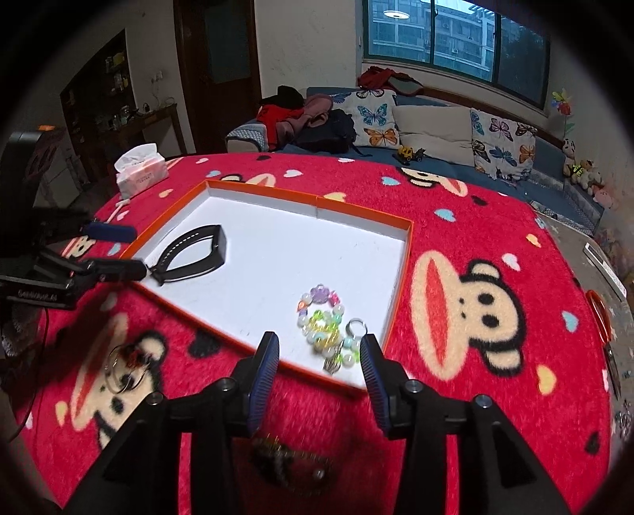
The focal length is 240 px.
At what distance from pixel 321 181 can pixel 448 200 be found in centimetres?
20.4

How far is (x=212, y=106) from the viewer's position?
1862 mm

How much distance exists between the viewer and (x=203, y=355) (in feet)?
0.59

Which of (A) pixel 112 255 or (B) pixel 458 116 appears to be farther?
(B) pixel 458 116

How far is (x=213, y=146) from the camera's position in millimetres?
2224

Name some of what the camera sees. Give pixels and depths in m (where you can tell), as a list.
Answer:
- black wristband [192, 253]: 0.259 m
- red charm [130, 361]: 0.164 m
- key ring [329, 329]
- tissue pack [140, 170]: 0.375 m

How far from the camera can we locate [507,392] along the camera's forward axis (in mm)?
140

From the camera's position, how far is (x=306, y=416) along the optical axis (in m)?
0.15

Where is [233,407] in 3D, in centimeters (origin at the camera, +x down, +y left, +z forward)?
(4.4, 2.8, 6.8)

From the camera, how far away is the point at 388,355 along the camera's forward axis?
182 mm

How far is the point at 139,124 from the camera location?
1442 millimetres

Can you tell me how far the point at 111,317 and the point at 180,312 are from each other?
12.0 centimetres

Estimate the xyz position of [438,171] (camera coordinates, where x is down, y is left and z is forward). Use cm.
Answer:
(-57.9, -69.0, 117.8)

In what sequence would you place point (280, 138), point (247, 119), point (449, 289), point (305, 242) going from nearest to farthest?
point (449, 289), point (305, 242), point (280, 138), point (247, 119)

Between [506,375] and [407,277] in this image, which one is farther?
[407,277]

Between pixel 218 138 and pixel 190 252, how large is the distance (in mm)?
2480

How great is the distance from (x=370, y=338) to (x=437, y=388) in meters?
0.10

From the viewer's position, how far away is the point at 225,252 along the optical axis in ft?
0.84
